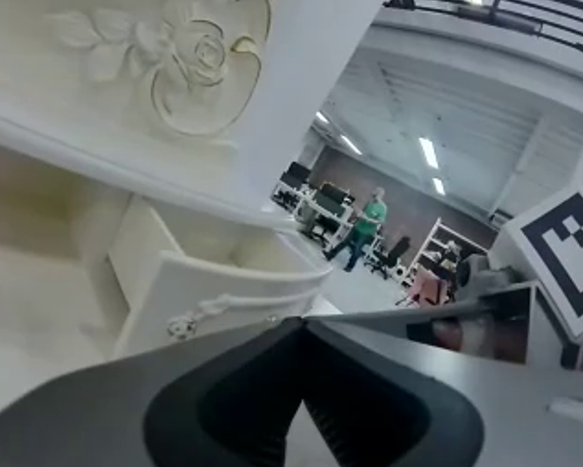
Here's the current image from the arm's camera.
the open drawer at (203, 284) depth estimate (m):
0.136
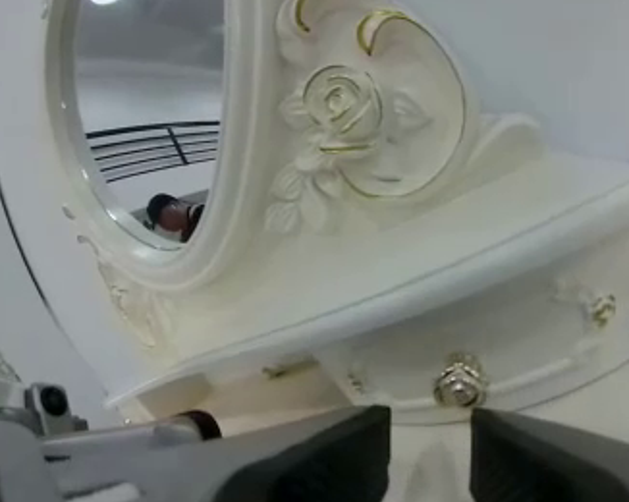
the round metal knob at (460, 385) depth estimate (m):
0.108
